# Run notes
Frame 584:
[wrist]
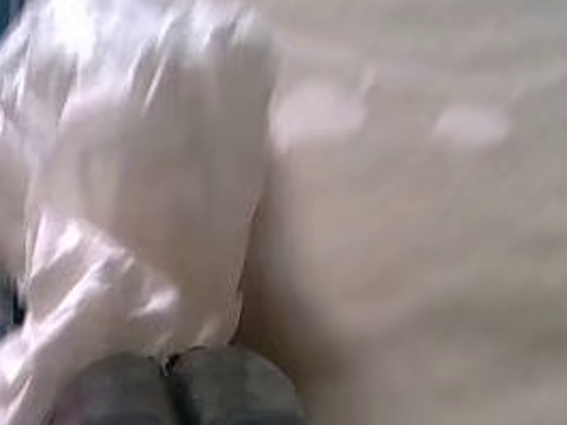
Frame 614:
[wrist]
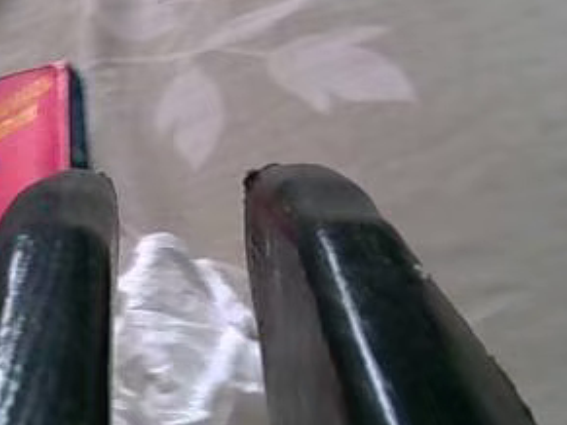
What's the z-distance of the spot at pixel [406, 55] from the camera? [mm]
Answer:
I'd estimate 219mm.
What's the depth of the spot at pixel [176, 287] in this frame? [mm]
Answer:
I'd say 173mm.
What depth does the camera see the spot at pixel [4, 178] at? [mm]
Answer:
Around 215mm.
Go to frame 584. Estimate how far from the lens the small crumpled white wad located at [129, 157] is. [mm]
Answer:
Approximately 108mm.
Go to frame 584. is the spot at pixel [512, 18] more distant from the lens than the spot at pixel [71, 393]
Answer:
Yes.
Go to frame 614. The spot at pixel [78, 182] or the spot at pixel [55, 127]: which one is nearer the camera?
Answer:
The spot at pixel [78, 182] is in front.
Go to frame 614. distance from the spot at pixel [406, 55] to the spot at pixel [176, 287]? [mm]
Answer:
Just about 95mm.
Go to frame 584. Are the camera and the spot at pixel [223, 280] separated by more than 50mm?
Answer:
Yes.
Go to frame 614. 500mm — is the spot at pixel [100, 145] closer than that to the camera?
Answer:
Yes.
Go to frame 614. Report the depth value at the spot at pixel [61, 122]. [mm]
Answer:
Estimated at 223mm.
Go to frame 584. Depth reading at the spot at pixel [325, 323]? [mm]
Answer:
About 118mm.
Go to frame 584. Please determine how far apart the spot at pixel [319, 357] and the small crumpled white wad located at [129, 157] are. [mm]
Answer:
I get 37mm.
